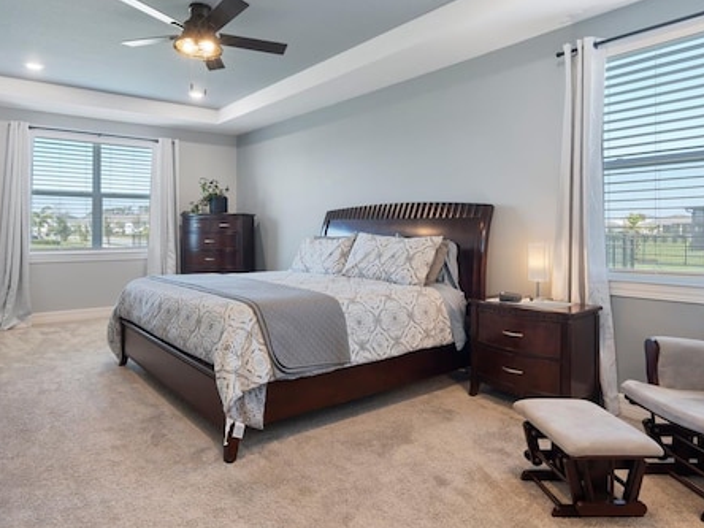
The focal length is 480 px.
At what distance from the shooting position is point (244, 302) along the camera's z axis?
2.74 meters

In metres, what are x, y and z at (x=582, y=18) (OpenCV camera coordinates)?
(1.60, -1.72, 3.36)

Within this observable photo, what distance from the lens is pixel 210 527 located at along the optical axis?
1898mm

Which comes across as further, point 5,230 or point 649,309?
point 5,230

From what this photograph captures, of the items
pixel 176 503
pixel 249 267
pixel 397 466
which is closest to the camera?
pixel 176 503

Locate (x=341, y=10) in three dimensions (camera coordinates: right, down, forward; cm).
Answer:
(-8, -190, 349)

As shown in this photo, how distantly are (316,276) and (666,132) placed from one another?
2.80m

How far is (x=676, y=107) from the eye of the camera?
121 inches

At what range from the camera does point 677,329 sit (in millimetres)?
3069

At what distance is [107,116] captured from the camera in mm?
5820

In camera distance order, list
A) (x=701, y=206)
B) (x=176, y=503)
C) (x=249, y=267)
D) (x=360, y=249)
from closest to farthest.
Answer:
(x=176, y=503) < (x=701, y=206) < (x=360, y=249) < (x=249, y=267)

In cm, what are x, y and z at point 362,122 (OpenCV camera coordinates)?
(10, -154, 513)

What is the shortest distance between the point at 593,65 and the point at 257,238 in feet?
15.6

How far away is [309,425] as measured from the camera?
292cm

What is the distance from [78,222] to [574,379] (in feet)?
19.4

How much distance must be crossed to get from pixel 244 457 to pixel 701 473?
215 centimetres

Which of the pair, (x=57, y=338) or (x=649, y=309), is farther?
(x=57, y=338)

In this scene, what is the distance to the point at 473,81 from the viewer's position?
4.07m

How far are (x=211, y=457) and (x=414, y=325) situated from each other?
1.58 meters

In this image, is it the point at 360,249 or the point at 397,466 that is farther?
the point at 360,249

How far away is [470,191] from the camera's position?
13.6 feet

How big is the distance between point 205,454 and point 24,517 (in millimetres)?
824

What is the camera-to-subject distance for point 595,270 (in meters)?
3.31
